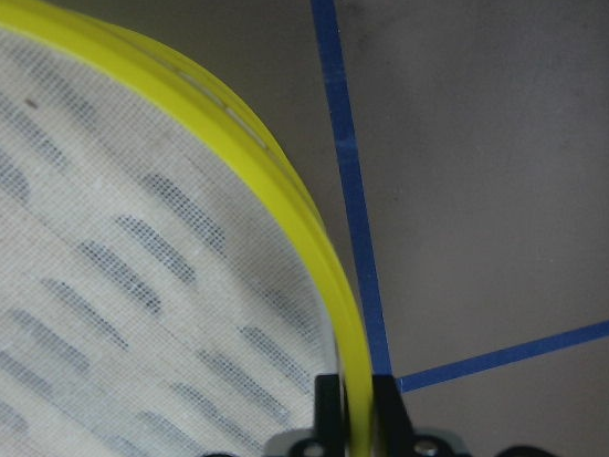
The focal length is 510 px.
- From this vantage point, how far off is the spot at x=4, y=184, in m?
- Close to 0.137 m.
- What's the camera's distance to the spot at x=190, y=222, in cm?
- It's 14.2 cm away.
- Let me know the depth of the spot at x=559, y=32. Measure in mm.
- Somewhere near 232 mm.
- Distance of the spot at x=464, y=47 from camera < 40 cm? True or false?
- true
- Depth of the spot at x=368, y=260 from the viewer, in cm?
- Looks like 25.3 cm.
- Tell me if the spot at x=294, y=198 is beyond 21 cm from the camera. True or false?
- false
